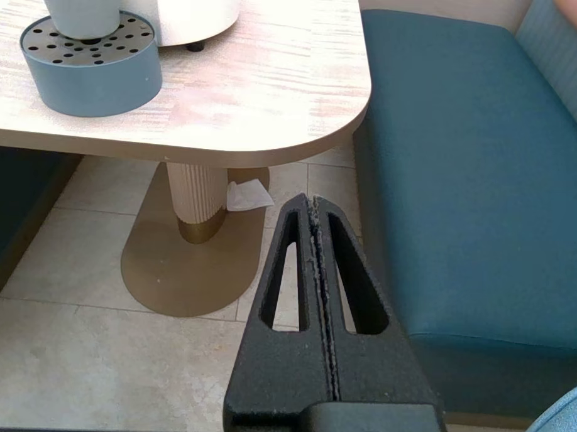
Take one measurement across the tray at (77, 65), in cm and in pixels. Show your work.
Actual span ≈ 11.3 cm
Edges: (29, 69), (159, 60)
Apparent span = √((159 - 29)² + (69 - 60)²) = 130 px
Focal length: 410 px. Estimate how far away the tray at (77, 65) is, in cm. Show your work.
Depth = focal length × actual span / apparent span = 410 × 11.3 / 130 = 35.6 cm
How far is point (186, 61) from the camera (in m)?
0.452
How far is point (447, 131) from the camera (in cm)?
88.7
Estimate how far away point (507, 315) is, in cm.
60.2
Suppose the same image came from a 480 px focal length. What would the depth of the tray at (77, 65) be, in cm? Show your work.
Depth = focal length × actual span / apparent span = 480 × 11.3 / 130 = 41.7 cm
